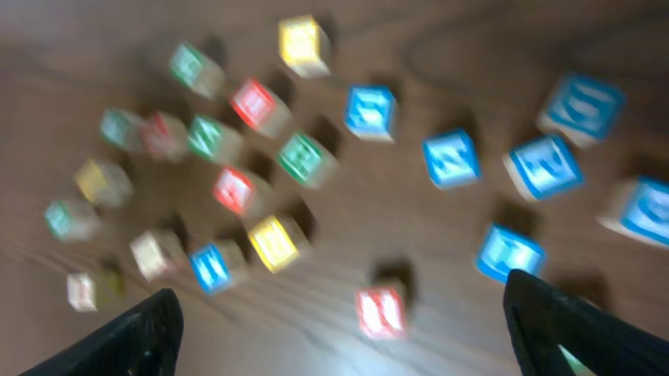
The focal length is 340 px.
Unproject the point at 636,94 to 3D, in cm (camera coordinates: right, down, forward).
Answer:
(19.7, -6.0, 21.8)

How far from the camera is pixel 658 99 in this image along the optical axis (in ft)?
0.70

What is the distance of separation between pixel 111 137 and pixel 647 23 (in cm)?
44.2

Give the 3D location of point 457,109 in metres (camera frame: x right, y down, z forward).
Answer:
(0.095, -0.058, 0.254)

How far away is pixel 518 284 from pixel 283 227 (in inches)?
7.78

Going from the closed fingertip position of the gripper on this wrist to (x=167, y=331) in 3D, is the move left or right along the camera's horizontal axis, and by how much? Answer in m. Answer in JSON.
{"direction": "left", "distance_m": 0.044}

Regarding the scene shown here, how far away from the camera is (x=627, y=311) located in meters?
0.21

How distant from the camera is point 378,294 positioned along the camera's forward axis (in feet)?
0.78

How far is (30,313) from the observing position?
40.4 centimetres

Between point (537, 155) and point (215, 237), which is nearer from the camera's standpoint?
point (537, 155)

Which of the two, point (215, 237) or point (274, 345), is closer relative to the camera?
point (274, 345)

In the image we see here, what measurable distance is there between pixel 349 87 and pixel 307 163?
0.08 m

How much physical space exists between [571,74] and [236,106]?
25.1cm

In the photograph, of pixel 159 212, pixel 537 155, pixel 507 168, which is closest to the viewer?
pixel 537 155

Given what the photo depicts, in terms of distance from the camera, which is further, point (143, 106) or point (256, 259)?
point (143, 106)

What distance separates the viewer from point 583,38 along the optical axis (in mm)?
229

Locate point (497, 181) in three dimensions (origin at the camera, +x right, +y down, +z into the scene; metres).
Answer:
(0.119, -0.004, 0.242)

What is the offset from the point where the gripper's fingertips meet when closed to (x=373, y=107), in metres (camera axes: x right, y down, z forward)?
(0.031, -0.092, 0.151)

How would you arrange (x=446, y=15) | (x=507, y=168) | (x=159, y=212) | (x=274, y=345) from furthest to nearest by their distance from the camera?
(x=159, y=212)
(x=274, y=345)
(x=446, y=15)
(x=507, y=168)

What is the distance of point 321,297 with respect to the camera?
282 mm

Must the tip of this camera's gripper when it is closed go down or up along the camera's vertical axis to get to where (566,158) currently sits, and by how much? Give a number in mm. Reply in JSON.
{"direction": "up", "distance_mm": 52}

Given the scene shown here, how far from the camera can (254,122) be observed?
279 mm

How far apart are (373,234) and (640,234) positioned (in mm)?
162

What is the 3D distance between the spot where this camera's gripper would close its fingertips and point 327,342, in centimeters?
20.5

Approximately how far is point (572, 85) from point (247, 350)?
320 mm

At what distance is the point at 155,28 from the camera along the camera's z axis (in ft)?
1.19

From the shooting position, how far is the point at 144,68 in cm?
36.5
